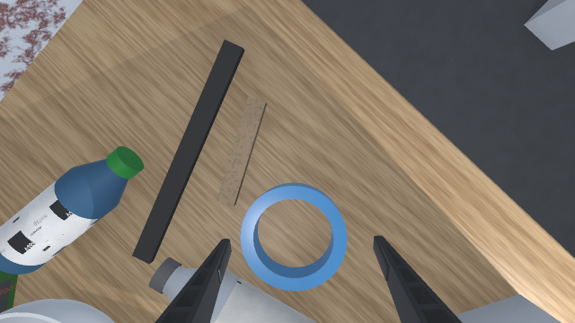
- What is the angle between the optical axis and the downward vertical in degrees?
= 5
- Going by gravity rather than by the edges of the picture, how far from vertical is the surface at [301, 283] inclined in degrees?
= 89
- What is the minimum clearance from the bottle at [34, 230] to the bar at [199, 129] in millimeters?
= 22
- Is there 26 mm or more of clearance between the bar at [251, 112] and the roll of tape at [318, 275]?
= no
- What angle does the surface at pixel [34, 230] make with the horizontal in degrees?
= 11
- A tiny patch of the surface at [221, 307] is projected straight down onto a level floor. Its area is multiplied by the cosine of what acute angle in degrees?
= 36
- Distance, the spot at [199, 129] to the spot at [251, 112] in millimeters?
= 56
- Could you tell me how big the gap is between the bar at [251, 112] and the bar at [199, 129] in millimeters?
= 24
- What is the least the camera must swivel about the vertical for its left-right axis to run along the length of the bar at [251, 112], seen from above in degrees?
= 72
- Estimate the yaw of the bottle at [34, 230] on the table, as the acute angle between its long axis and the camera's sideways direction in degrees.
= 37
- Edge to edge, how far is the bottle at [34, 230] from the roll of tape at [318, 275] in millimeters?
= 110
